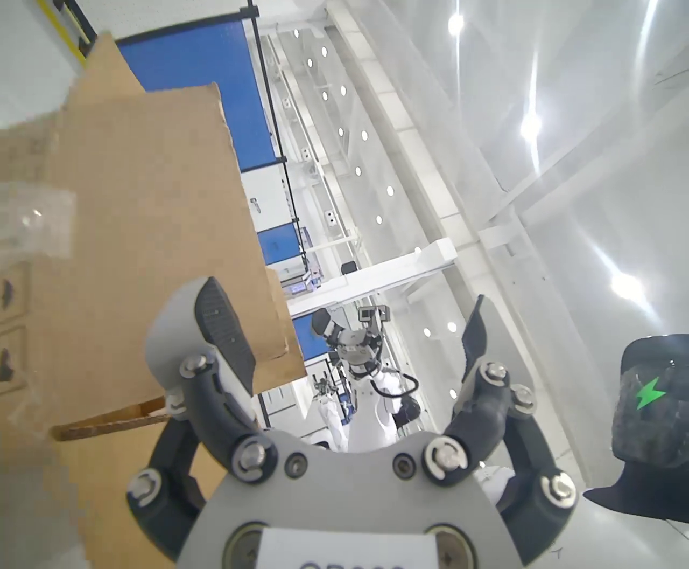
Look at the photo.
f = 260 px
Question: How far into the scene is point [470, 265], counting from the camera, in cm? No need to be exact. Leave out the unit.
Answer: 405

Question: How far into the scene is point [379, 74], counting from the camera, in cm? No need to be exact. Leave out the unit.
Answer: 457

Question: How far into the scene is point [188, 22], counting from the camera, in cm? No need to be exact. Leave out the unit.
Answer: 151

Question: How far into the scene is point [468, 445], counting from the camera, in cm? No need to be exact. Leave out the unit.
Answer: 6

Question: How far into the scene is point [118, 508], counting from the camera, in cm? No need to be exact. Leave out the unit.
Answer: 12

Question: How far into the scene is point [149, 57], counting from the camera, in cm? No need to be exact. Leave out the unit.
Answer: 162

